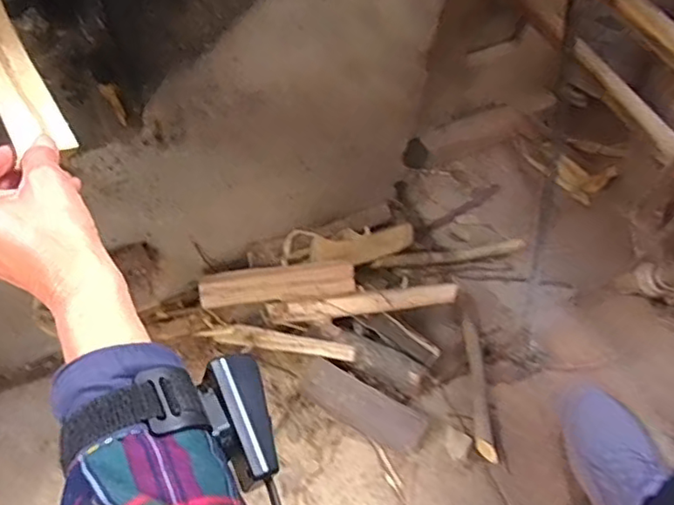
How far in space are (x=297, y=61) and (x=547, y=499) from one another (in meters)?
0.592

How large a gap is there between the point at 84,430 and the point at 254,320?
52.4cm

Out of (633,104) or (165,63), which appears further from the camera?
(633,104)

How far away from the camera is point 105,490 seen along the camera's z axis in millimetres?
238

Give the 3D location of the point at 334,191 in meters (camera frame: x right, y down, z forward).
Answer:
(-0.006, -0.081, 0.789)

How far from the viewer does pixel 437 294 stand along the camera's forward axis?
0.769 meters

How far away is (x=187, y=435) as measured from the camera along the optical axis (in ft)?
0.904

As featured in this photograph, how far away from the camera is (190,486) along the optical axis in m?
0.257

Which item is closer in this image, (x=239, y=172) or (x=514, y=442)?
(x=239, y=172)

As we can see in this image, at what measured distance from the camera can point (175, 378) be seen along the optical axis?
293 millimetres

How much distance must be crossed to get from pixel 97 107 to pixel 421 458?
1.825 feet

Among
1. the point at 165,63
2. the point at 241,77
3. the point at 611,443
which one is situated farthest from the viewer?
the point at 611,443

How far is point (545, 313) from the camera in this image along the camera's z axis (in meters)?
0.887

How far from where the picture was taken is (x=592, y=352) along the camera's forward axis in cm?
86.3

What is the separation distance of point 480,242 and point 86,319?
71.1 centimetres

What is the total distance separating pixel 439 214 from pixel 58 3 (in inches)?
23.59

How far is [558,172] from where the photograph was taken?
992 millimetres

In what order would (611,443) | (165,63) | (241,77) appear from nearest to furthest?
(165,63)
(241,77)
(611,443)

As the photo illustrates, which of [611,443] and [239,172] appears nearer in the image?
[239,172]

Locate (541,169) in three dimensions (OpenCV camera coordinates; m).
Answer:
(0.317, -0.132, 0.996)

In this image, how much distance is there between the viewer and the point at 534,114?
99.5 cm

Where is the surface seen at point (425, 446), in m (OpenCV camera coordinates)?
(0.106, 0.240, 0.770)

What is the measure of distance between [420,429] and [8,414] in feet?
1.733
